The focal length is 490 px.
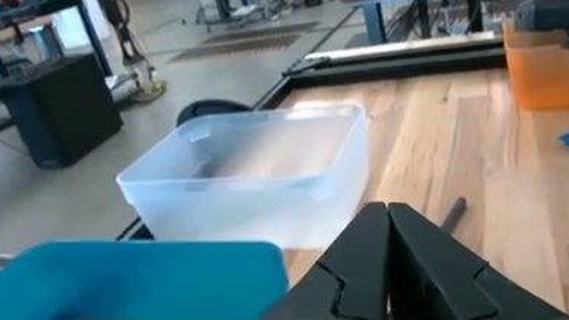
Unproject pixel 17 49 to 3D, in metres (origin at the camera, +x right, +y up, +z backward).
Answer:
(-1.936, 0.819, -3.817)

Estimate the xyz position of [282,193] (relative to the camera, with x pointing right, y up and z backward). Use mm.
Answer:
(0, -23, -346)

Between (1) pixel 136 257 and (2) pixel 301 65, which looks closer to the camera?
(1) pixel 136 257

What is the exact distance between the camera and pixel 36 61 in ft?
12.523

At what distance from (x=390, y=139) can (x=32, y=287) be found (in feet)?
1.086

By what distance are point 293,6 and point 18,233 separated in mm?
3923

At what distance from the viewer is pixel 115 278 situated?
12.96 inches

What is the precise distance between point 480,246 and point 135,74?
4178mm

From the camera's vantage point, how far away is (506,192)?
1.195ft

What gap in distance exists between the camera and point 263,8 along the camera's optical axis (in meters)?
5.506

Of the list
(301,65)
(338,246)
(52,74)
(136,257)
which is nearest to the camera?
(338,246)

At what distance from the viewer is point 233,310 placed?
29.9 cm

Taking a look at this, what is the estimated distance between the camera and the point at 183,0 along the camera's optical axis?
5.815 metres

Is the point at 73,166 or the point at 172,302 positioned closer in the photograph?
the point at 172,302

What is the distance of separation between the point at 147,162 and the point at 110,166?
108.78 inches

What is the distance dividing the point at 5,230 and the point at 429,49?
2.551m

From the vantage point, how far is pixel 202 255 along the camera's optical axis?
0.951 feet

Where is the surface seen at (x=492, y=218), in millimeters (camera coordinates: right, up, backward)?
(153, -43, -343)

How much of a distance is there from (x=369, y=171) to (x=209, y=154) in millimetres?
164

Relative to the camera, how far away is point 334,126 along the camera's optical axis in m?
0.448

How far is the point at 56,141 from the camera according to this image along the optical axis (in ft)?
10.474

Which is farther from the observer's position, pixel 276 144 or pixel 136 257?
pixel 276 144

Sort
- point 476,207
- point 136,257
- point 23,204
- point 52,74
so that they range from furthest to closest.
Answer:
point 52,74, point 23,204, point 476,207, point 136,257
